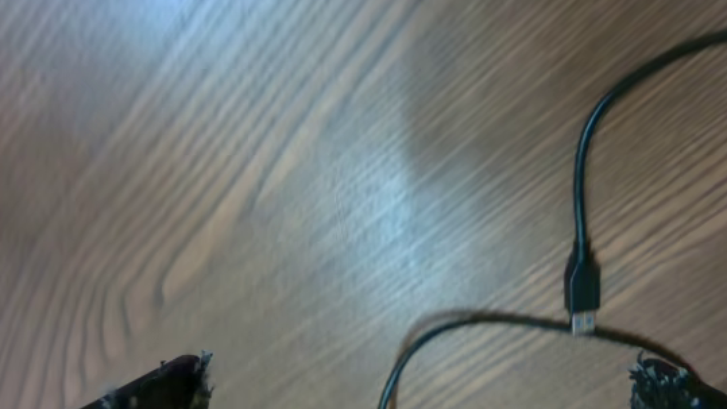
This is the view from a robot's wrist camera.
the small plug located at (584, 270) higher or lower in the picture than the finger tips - Higher
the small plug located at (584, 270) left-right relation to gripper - Right
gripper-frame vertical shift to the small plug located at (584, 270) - Down by 4.5 centimeters
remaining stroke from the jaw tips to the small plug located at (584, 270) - 11.7 centimeters
